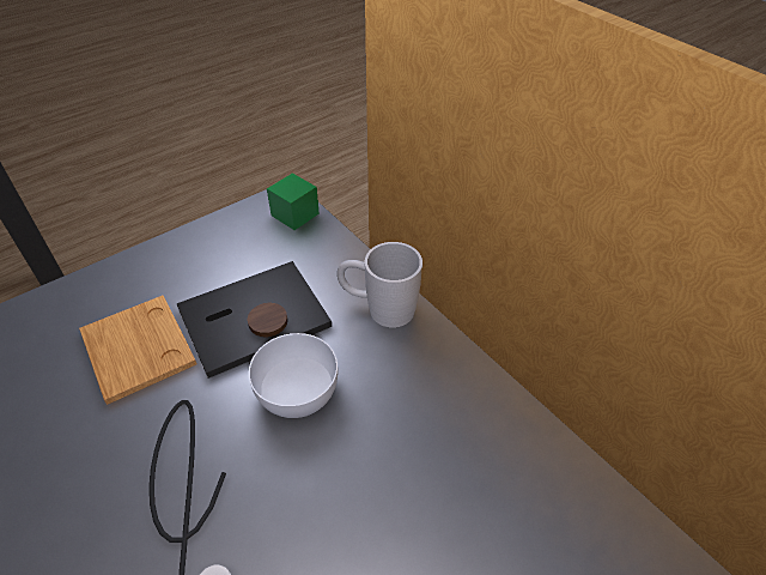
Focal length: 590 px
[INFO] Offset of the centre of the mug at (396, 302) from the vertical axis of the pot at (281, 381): 6.7 inches
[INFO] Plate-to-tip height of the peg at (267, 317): 0.3 inches
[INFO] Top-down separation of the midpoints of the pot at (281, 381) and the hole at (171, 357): 6.4 inches
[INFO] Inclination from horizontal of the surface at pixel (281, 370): 1 degree
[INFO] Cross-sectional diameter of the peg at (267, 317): 2.0 inches
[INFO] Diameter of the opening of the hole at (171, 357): 1.0 inches
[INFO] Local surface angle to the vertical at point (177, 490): 90 degrees
